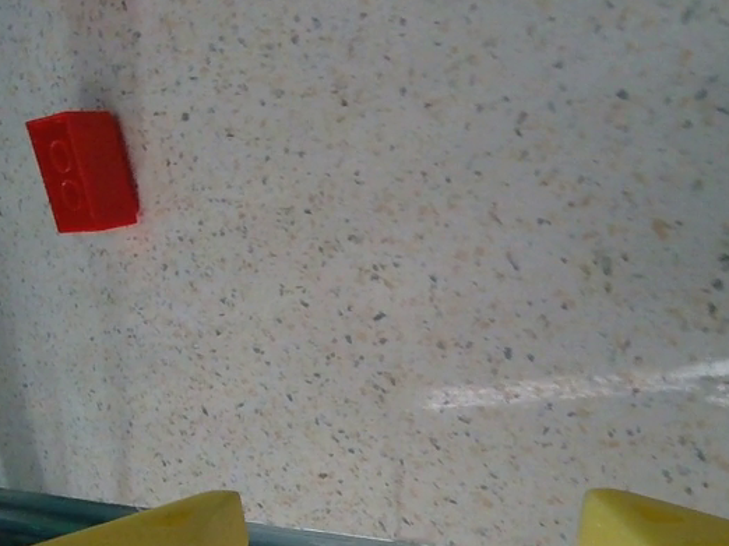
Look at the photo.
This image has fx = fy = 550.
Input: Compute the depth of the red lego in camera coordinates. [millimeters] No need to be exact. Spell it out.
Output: two hundred twenty-one millimetres
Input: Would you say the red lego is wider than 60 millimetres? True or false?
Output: false
